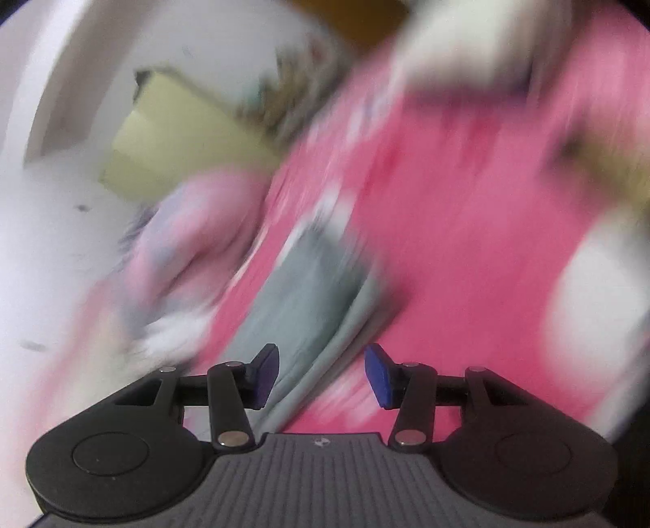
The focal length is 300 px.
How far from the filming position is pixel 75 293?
1062 mm

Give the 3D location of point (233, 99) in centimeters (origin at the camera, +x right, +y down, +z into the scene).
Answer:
(-64.1, -127.6, 182.1)

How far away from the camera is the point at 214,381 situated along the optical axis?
3.21 inches

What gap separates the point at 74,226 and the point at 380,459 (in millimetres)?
1836

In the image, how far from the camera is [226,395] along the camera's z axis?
0.074 m

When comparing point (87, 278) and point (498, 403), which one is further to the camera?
point (87, 278)

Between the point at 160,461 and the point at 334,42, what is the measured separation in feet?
7.494

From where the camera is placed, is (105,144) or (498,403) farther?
(105,144)

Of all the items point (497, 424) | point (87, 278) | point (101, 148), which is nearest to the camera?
point (497, 424)

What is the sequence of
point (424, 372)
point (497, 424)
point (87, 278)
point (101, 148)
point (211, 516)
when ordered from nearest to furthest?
point (211, 516) < point (497, 424) < point (424, 372) < point (87, 278) < point (101, 148)

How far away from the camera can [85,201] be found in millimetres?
1357

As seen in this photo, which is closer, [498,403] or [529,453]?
[529,453]

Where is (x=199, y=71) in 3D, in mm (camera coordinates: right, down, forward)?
(-873, -1464, 1643)

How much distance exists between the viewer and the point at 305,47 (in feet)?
5.508

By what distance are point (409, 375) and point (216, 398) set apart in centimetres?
6.0

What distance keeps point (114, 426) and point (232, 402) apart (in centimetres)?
3.1

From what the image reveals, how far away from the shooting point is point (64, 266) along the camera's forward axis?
1082 mm

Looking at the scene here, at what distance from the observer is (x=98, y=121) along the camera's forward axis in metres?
1.652

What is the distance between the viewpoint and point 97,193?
1.442 meters

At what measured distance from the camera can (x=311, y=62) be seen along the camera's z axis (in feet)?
5.634

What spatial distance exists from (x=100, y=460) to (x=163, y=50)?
2.455 m

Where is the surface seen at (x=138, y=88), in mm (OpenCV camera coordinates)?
(-1350, -1395, 1584)

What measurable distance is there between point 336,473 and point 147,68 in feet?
8.222
